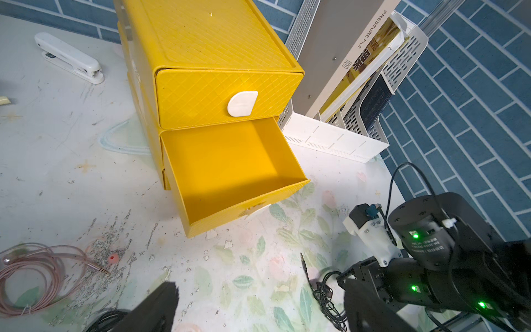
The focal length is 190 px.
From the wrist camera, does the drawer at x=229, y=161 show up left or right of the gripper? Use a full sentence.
Relative to the gripper, the drawer at x=229, y=161 is on the left.

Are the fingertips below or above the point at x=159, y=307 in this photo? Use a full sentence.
In the photo, the fingertips are above the point at x=159, y=307.

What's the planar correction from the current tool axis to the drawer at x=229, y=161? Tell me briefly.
You'd move 4.9 cm to the left and 2.7 cm down.

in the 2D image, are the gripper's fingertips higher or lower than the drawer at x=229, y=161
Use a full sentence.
In the 2D image, the gripper's fingertips appear lower than the drawer at x=229, y=161.

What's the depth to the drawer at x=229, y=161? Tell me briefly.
The depth at the drawer at x=229, y=161 is 30.6 cm.

